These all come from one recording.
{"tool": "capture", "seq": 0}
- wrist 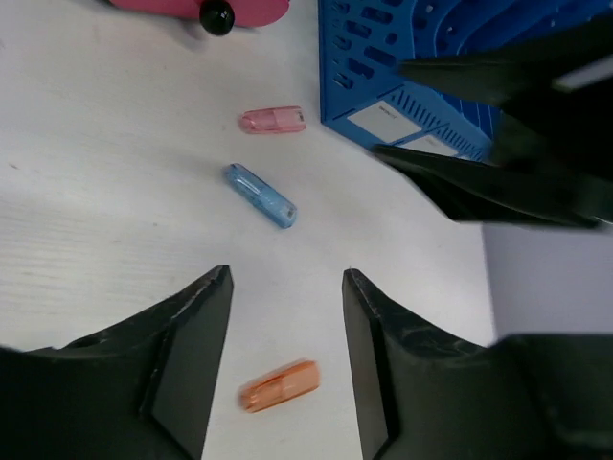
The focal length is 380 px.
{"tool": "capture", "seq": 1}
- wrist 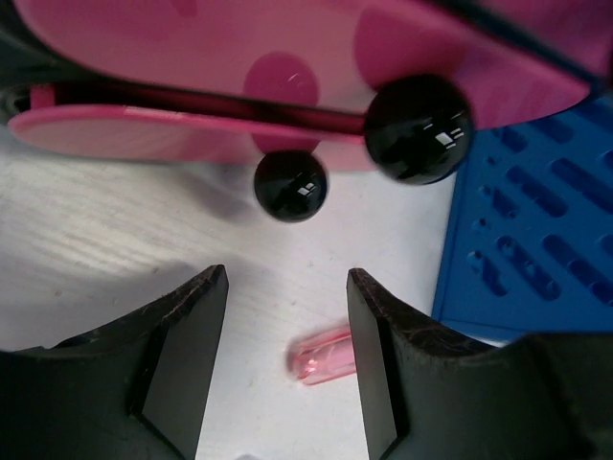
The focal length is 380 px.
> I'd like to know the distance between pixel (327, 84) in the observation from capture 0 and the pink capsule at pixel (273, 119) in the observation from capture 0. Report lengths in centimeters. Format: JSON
{"estimate_cm": 11.9}
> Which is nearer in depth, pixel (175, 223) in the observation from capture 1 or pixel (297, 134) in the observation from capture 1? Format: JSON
{"estimate": "pixel (297, 134) in the observation from capture 1"}
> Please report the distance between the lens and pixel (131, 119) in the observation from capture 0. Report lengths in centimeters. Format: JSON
{"estimate_cm": 29.0}
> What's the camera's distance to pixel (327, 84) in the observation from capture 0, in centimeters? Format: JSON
{"estimate_cm": 45.9}
